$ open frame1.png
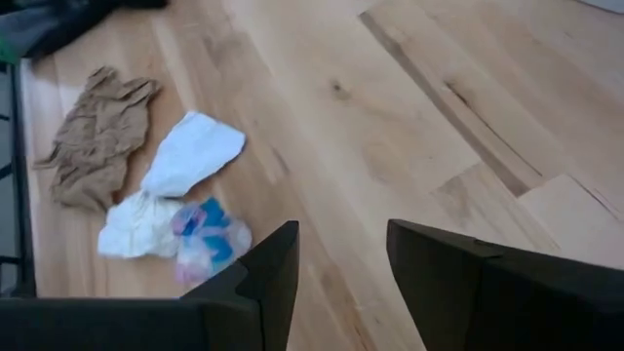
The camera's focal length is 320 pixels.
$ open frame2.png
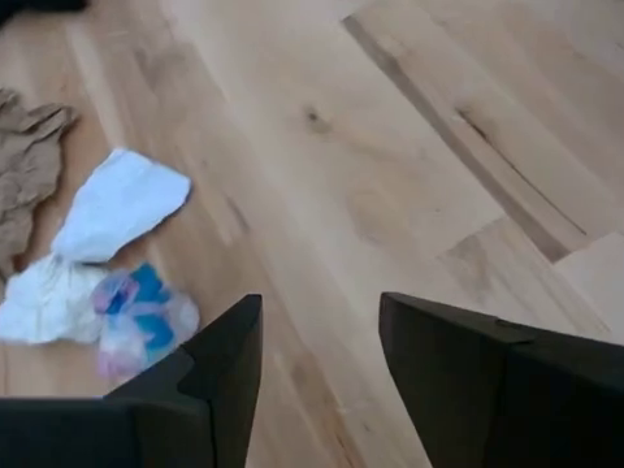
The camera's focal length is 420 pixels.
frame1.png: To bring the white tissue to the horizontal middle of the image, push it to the right.
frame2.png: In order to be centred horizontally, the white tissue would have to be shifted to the right.
